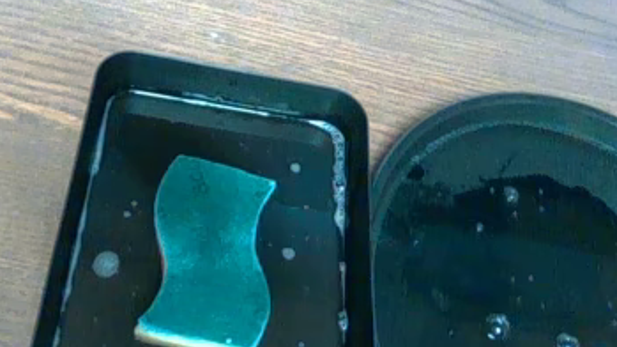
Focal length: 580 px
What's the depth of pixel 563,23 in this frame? 59.4 cm
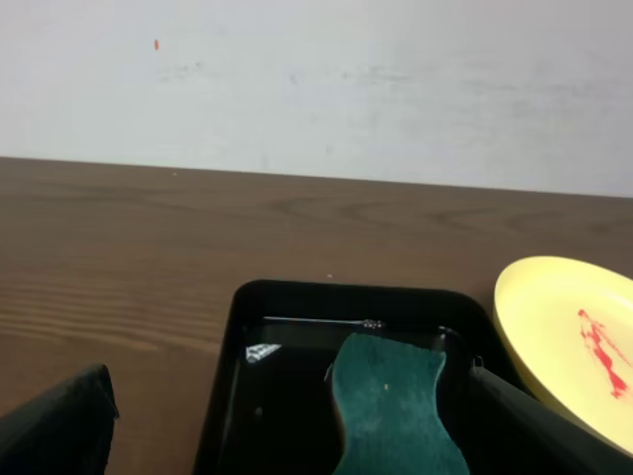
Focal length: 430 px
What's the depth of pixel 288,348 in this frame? 32.3 cm
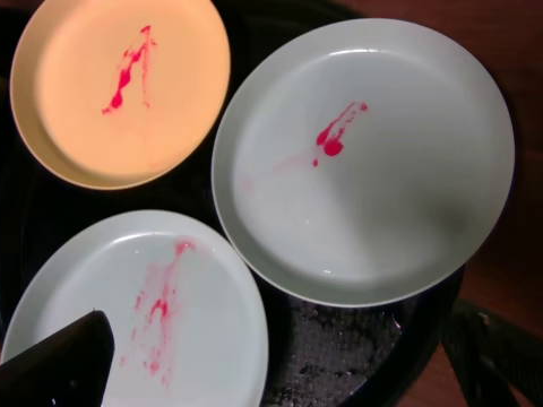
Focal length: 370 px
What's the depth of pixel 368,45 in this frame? 24.3 cm
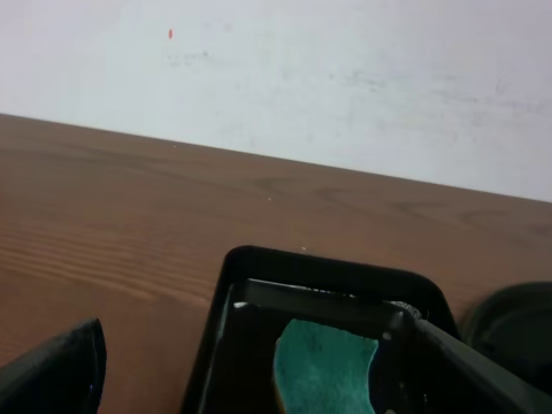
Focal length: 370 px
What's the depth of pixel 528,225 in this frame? 54.3 cm
